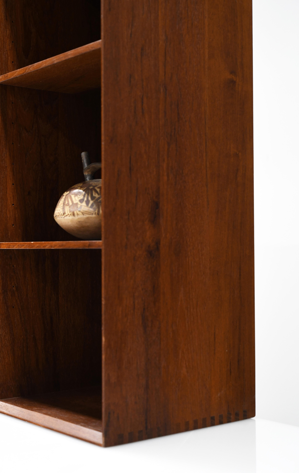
[request] Where along the depth axis is the spot at pixel (3, 405), counting from the camera?
[reply] 1.66 m
[request] Along the viewing direction, how far away is the ceramic vessel?
[reply] 1.57 m
[request] From the camera, how far is the spot at pixel (241, 225)?
[reply] 1.59 m
[request] How much distance separates the camera from the spot at pixel (231, 16)?
[reply] 1.59 m
[request] Camera distance of the spot at pixel (241, 151)?
[reply] 1.60 m
[request] The spot at pixel (231, 16) to the ceramic vessel at (82, 205), how far?
[reply] 0.41 m
[request] Not the pixel distance, the real one: how far is the spot at pixel (3, 405) from the spot at pixel (241, 225)?
[reply] 0.53 m
